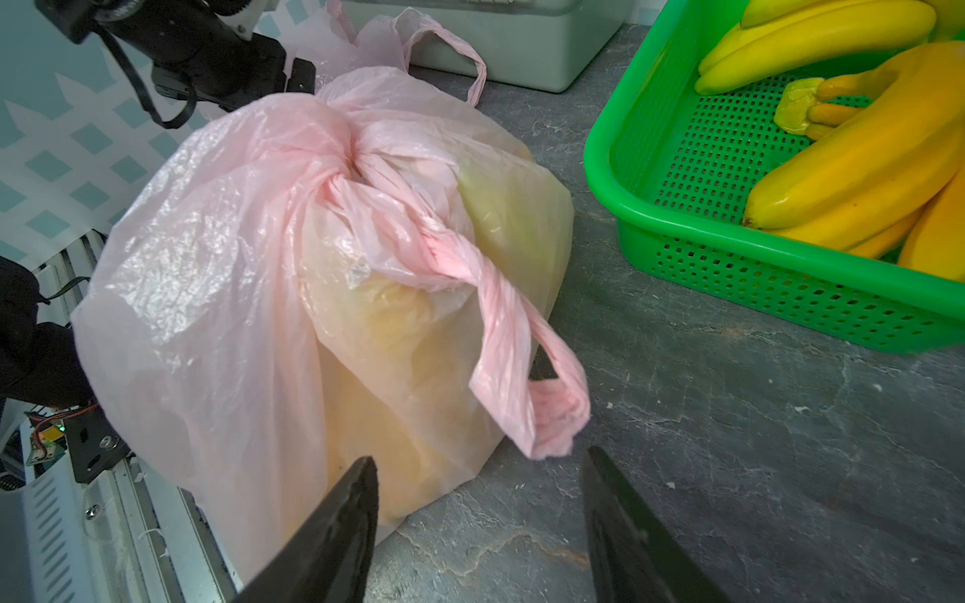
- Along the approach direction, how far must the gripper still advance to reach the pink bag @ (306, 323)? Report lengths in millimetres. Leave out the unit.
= 45
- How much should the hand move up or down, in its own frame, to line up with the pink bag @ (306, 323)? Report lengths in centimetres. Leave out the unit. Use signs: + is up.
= 2.1
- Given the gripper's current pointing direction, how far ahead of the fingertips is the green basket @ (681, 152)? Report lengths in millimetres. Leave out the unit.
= 303
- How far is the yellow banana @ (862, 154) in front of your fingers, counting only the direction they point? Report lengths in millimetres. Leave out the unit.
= 141
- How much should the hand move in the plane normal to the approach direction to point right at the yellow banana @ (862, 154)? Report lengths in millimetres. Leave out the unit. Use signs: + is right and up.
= [217, 68]
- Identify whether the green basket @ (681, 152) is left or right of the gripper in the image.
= right
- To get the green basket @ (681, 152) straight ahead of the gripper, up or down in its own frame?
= up
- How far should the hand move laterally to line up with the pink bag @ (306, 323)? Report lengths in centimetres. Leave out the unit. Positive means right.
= -6.4
